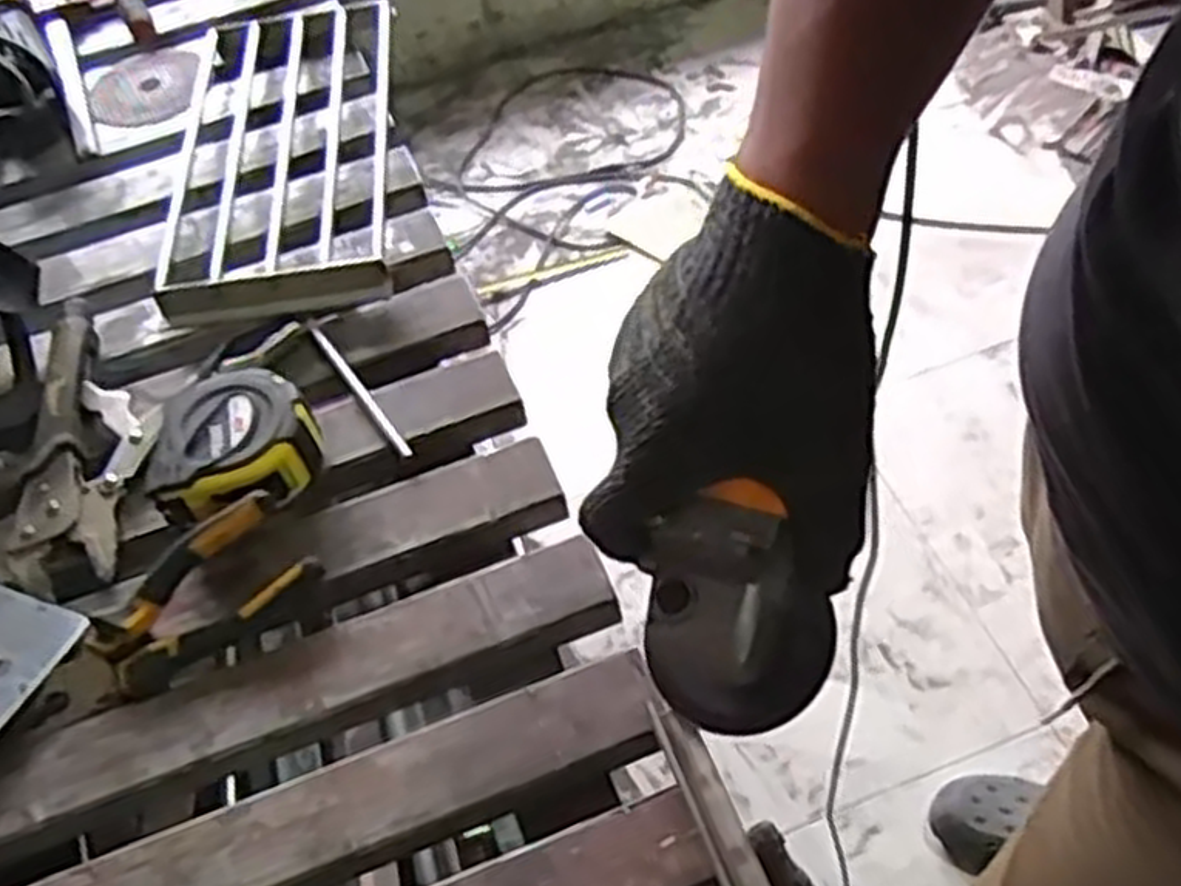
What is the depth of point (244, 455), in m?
0.593
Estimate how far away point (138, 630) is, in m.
0.558
